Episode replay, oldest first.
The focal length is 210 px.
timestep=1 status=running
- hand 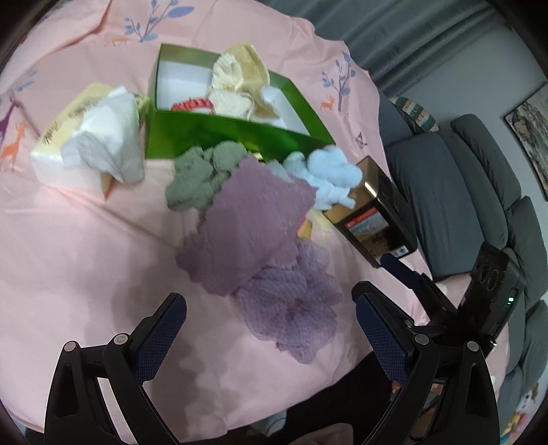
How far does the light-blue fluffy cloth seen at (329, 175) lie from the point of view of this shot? approximately 0.23 m
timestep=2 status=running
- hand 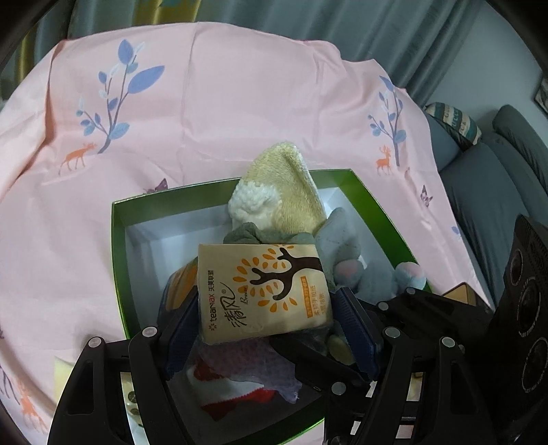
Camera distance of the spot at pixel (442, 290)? approximately 0.29 m
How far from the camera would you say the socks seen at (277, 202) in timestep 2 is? approximately 0.20 m
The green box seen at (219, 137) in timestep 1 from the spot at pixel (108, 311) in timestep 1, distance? approximately 0.20 m
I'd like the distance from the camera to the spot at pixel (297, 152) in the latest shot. approximately 0.17 m
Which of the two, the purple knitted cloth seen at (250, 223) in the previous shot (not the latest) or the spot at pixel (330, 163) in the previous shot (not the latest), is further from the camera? the spot at pixel (330, 163) in the previous shot (not the latest)
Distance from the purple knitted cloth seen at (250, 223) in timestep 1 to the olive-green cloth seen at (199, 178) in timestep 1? approximately 0.06 m
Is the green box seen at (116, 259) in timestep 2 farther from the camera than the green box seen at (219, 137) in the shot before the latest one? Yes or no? no
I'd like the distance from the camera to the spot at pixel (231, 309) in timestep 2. approximately 0.09 m
